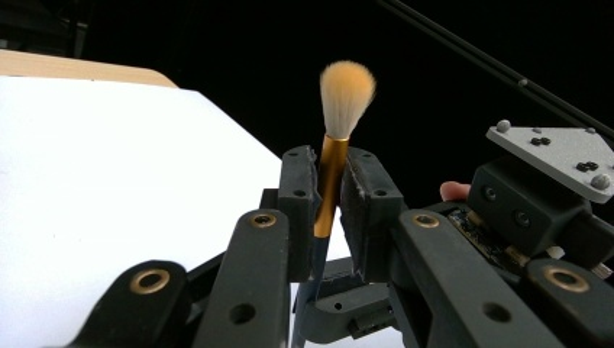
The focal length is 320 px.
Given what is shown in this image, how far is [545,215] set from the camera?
13.6cm

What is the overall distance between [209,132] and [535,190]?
1.355 feet

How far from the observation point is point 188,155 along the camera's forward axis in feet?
1.274

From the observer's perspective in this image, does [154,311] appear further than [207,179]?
No

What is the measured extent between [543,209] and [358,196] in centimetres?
10.5

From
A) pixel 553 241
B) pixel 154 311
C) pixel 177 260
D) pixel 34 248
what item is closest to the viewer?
pixel 154 311

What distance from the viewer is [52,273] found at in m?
0.200

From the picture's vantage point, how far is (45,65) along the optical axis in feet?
1.318

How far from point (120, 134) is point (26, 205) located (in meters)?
0.140

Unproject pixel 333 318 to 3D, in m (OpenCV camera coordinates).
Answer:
(0.010, 0.056, 0.121)

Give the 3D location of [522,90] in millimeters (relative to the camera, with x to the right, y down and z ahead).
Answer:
(586, -227, 850)

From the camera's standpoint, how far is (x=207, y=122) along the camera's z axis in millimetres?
487

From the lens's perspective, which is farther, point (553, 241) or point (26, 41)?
point (26, 41)

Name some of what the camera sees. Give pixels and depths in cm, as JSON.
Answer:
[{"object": "makeup brush", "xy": [346, 92], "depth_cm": 7.5}]

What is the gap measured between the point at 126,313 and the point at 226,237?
272 mm

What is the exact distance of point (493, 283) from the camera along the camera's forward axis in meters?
0.054

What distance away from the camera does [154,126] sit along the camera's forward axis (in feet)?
1.303

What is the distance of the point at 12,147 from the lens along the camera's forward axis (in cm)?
25.8
